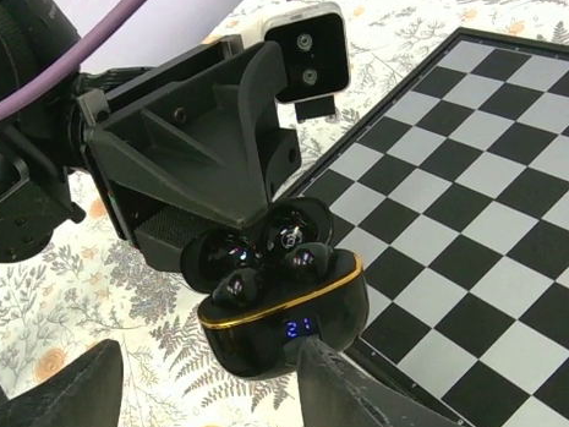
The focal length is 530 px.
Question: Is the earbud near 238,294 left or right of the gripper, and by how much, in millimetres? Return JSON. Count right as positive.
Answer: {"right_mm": 9}

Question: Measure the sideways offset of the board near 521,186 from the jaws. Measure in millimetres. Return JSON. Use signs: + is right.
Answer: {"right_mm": 225}

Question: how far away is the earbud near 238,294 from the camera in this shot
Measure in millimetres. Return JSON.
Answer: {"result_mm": 161}

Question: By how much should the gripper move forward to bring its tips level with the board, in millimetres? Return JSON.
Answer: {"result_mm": 217}

